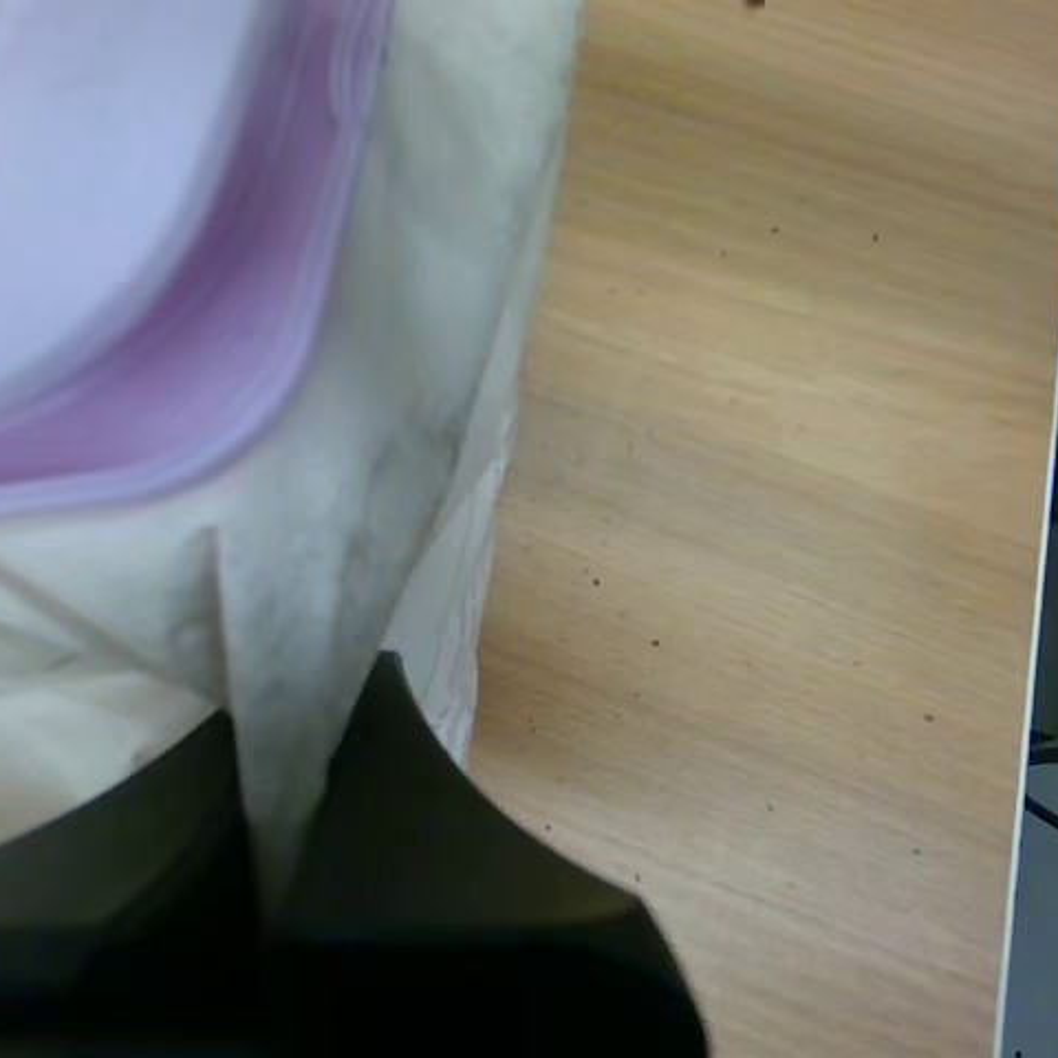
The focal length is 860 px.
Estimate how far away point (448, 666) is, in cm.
15.5
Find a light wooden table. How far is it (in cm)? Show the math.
Pixel: (765, 554)
Opposite edges: (509, 491), (1036, 539)
Apparent span = √((1036 - 509)² + (539 - 491)²) = 529 px
Real span ≈ 10.9 cm
Distance = focal length × real span / apparent span = 860 × 10.9 / 529 = 17.7 cm
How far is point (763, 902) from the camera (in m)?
0.143
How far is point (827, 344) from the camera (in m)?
0.188
